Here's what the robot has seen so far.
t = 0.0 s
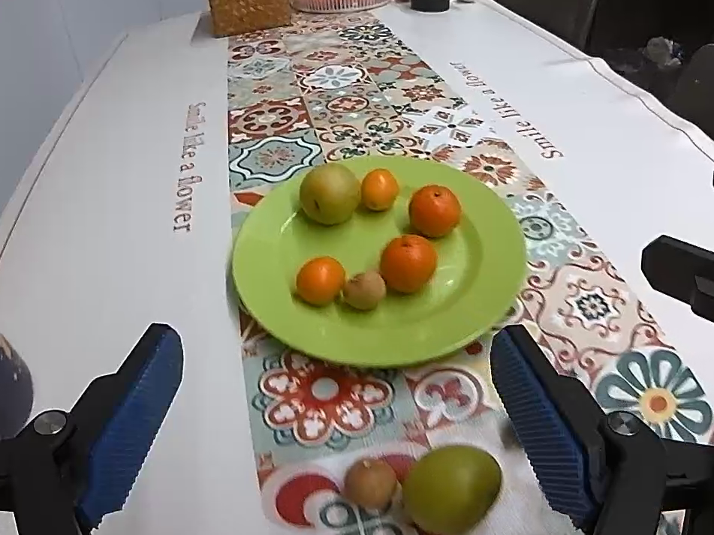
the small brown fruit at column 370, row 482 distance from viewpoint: 7.8 inches
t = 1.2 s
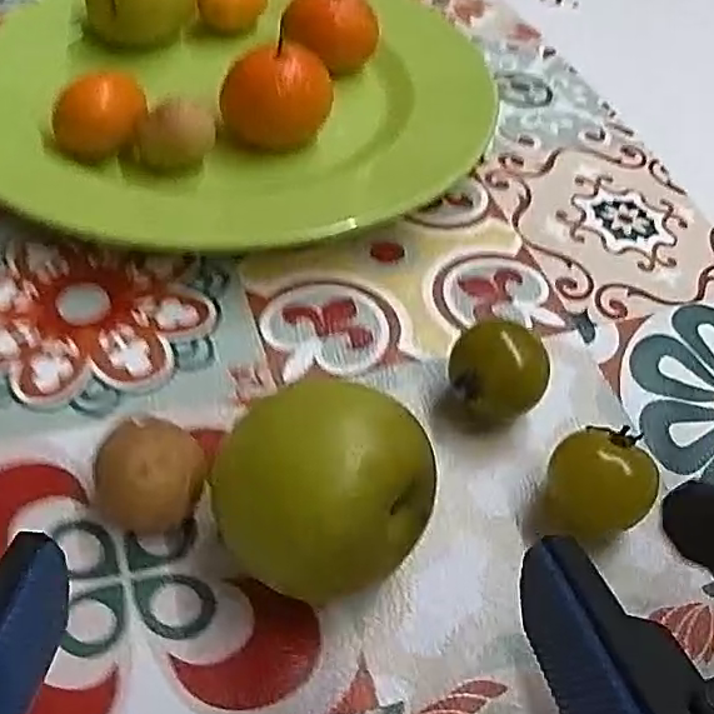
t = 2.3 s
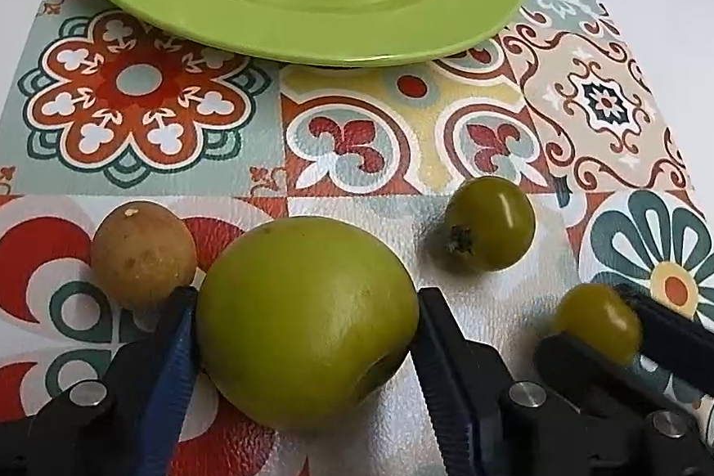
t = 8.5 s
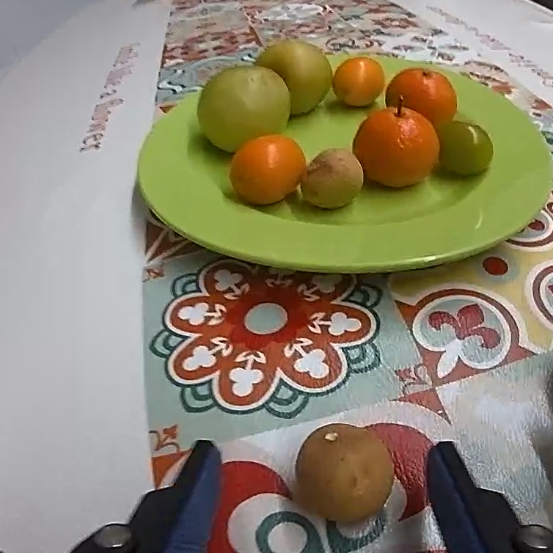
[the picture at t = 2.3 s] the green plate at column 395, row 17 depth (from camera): 7.1 inches
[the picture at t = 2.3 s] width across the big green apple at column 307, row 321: 1.8 inches
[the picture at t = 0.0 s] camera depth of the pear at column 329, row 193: 13.9 inches
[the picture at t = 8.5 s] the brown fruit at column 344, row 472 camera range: 4.4 inches
